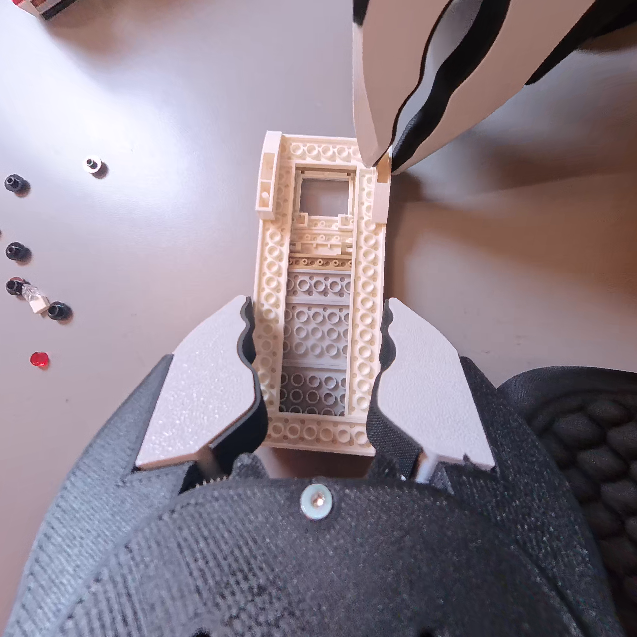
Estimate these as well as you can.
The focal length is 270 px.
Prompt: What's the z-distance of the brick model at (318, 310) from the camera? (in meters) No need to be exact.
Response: 0.14

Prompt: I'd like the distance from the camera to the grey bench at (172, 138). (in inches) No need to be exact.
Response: 6

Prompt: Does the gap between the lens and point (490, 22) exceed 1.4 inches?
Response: Yep.

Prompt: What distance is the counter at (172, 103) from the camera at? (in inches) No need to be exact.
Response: 6

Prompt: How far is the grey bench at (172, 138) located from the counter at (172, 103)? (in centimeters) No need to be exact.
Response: 2

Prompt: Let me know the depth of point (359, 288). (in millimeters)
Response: 135

